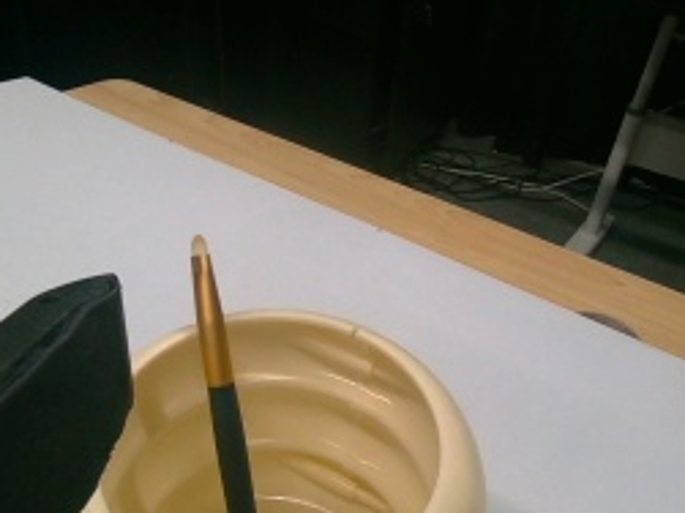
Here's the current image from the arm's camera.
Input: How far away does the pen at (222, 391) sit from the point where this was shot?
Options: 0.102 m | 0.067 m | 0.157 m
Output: 0.157 m
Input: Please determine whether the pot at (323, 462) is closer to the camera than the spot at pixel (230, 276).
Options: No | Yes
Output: Yes
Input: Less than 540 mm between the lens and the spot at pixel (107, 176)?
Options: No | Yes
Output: Yes
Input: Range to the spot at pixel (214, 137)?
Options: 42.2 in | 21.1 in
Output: 21.1 in
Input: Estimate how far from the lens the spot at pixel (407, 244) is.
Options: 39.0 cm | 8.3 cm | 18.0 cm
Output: 39.0 cm
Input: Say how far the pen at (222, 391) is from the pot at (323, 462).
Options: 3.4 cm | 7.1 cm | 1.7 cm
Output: 7.1 cm
